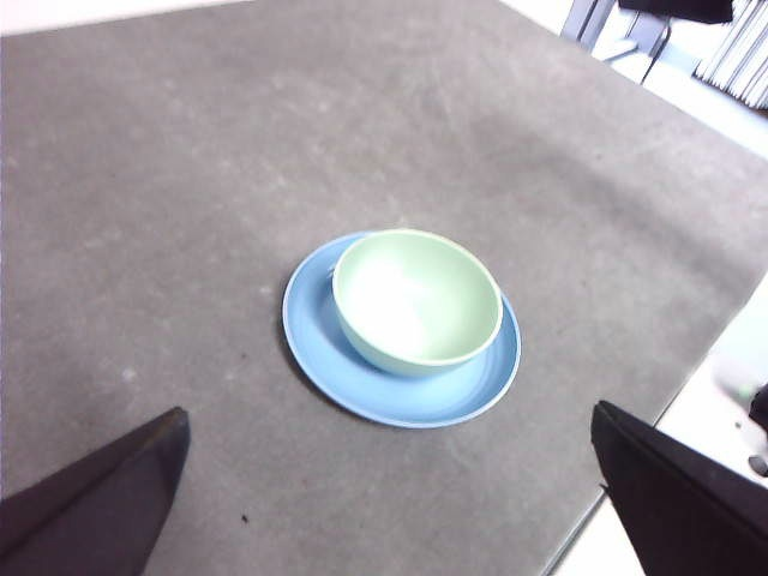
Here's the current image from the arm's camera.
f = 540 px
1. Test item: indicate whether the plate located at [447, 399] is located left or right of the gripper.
right
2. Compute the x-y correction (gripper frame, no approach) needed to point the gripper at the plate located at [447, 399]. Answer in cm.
4.1 right, 16.0 down
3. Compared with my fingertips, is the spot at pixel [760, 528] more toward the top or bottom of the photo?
Bottom.
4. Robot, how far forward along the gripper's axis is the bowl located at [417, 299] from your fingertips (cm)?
35.1
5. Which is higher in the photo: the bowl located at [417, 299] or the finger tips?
The bowl located at [417, 299].
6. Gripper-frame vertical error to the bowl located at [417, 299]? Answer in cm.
10.9 down
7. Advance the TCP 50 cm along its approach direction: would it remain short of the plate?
Nope.
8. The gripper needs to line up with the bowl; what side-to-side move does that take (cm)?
2.0 right
